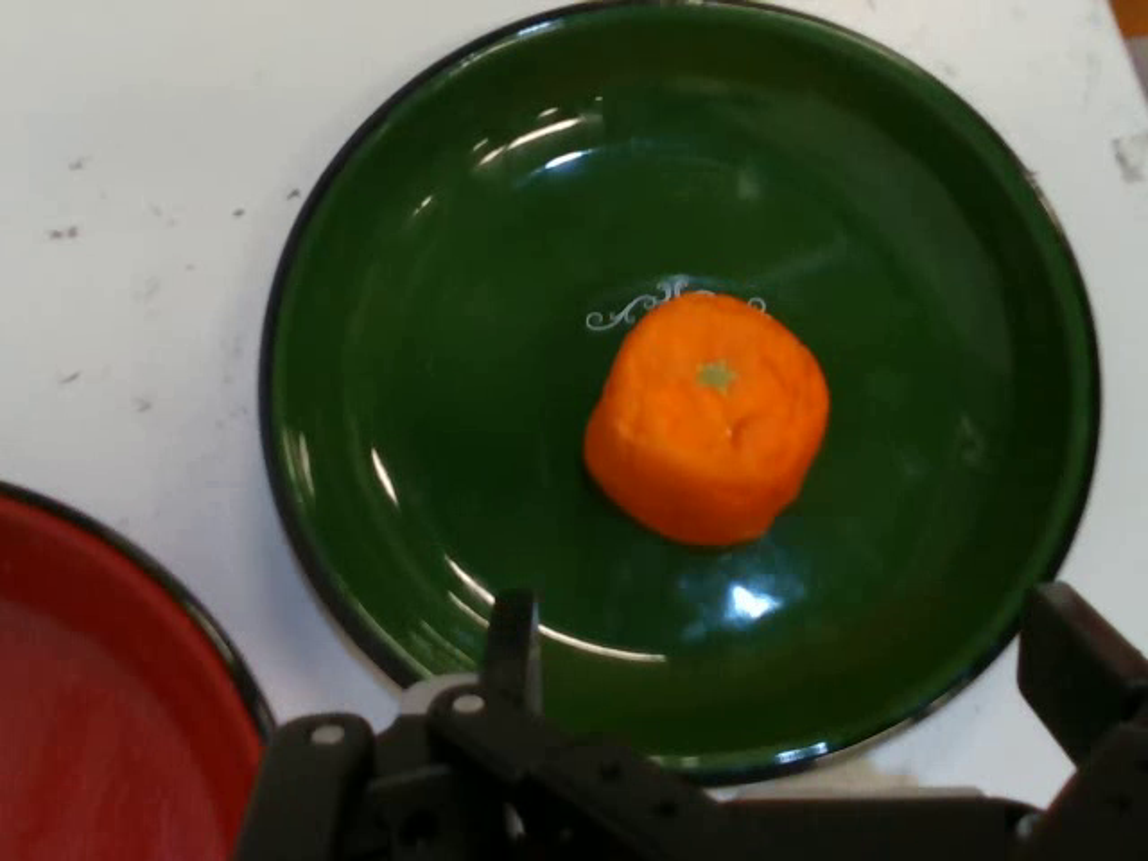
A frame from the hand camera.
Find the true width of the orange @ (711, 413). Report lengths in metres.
0.056 metres
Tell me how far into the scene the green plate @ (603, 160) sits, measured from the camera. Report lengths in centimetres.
34.2 centimetres
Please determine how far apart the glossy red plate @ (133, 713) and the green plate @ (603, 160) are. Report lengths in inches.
8.3 inches
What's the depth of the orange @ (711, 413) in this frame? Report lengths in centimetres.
27.0 centimetres
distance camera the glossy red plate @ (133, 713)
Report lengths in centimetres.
28.7 centimetres
